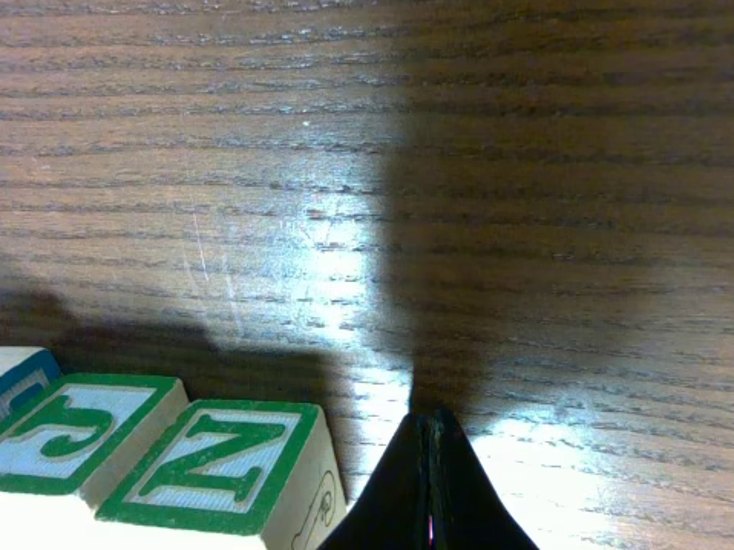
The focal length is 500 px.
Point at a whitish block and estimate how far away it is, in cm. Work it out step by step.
Location: (233, 483)
Opposite edges: (131, 474), (337, 474)
Span in the image = 337 − 131 = 206 px
True span ≈ 3.6 cm
Distance from the camera = focal length × true span / span in the image = 500 × 3.6 / 206 = 8.7 cm
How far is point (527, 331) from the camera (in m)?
0.082
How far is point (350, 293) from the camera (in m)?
0.084
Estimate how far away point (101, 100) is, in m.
0.076
